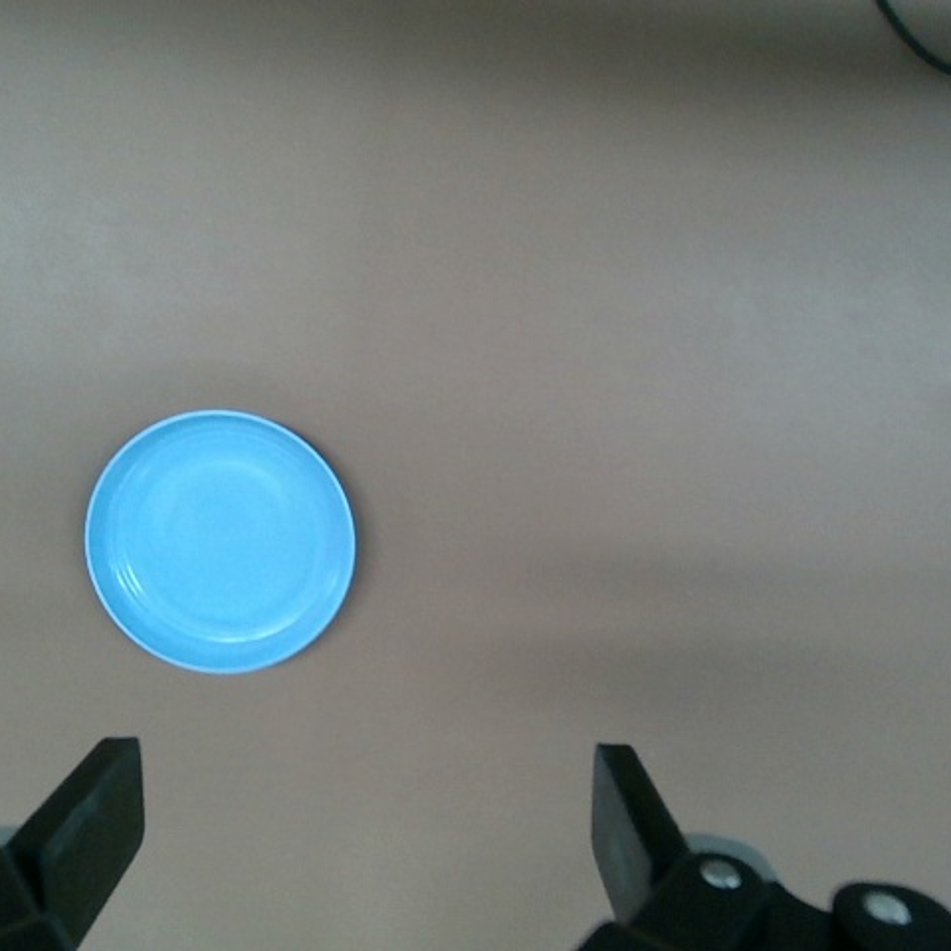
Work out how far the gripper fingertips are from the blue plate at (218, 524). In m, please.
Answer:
0.442 m
